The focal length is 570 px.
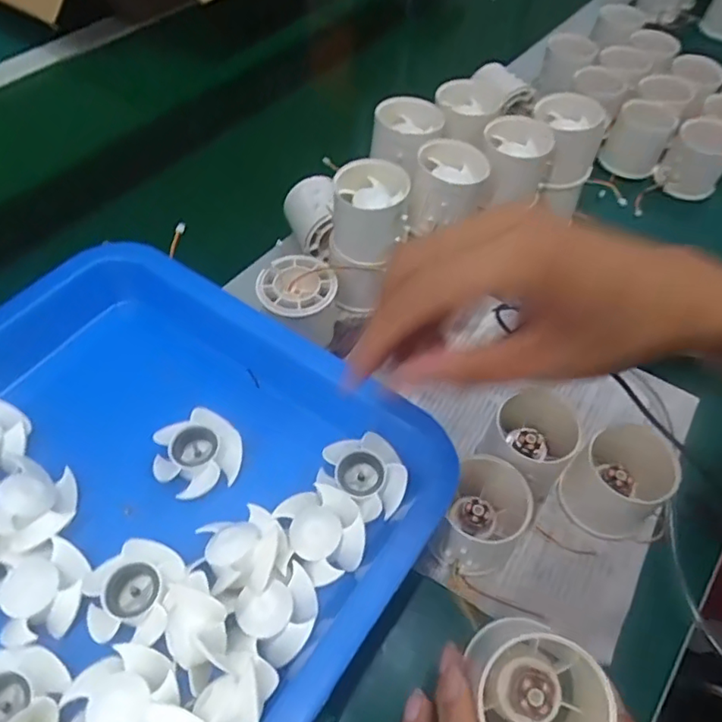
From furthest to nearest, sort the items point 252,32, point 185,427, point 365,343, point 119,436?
point 252,32, point 119,436, point 185,427, point 365,343

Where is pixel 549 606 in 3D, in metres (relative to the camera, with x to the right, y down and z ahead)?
(0.109, 0.142, 0.330)

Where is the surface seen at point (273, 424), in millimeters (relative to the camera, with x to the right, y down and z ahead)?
(-50, 36, 322)

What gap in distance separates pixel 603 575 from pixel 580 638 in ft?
0.132

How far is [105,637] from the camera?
23.6 cm

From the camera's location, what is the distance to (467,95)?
1.499 feet

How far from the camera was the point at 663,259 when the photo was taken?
0.690 ft

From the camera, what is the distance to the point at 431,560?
336mm

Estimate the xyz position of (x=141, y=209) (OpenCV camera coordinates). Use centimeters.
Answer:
(-32.9, -22.7, 85.2)

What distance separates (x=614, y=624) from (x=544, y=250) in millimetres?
242

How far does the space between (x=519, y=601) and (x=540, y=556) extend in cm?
3.0

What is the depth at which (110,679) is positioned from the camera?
0.229 metres

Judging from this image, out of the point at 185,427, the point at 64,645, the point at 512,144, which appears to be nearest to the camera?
the point at 64,645

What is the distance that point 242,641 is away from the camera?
0.239 metres

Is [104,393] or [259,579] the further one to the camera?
[104,393]

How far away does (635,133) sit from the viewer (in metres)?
0.573

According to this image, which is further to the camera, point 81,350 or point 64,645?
point 81,350

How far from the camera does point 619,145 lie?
0.595 m

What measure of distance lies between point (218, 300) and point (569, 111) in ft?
1.053

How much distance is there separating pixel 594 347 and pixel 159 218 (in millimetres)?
801

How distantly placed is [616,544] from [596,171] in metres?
0.374

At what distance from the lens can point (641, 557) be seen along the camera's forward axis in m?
0.345

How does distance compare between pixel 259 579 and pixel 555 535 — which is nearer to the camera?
pixel 259 579
